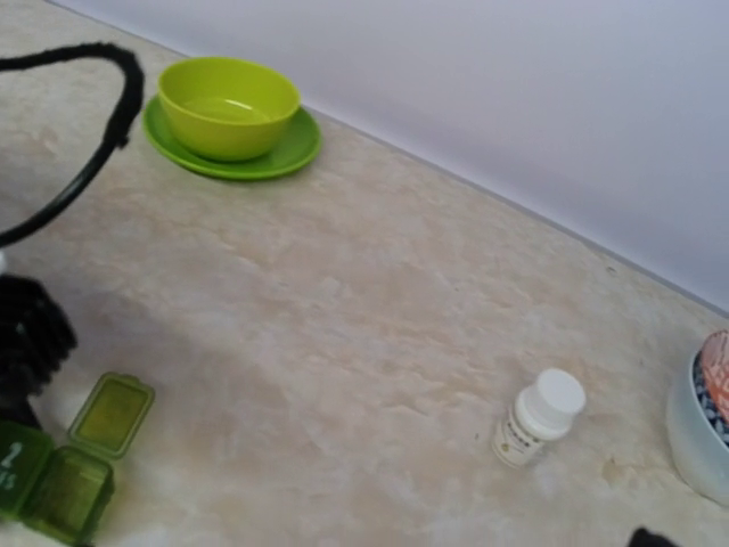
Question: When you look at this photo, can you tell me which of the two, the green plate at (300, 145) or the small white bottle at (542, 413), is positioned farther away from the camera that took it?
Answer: the green plate

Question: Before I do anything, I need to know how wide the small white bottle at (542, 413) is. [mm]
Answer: approximately 31 millimeters

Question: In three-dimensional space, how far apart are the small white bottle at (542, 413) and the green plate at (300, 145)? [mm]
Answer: approximately 301 millimeters

